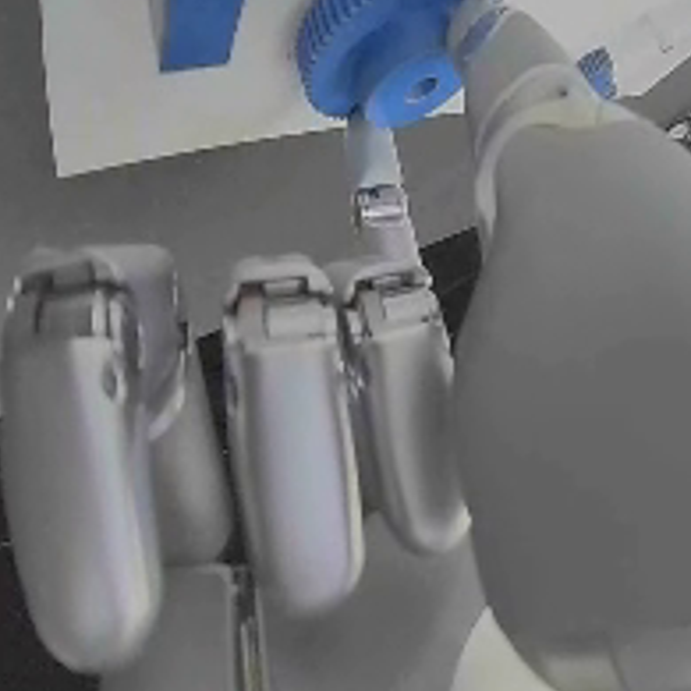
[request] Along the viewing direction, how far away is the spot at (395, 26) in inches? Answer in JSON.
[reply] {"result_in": 4.3}
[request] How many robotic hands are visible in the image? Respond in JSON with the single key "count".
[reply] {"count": 1}
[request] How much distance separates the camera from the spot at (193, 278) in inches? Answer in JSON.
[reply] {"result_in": 10.3}
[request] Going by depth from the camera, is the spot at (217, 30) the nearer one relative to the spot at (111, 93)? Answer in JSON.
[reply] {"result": true}
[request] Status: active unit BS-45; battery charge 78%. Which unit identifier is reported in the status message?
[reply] The reported unit identifier is BS-45.
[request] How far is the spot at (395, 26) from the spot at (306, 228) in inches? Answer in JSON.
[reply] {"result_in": 6.2}
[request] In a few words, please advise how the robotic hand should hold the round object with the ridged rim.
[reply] Grip it gently by its rim.
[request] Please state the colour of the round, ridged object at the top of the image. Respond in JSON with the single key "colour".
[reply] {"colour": "blue"}
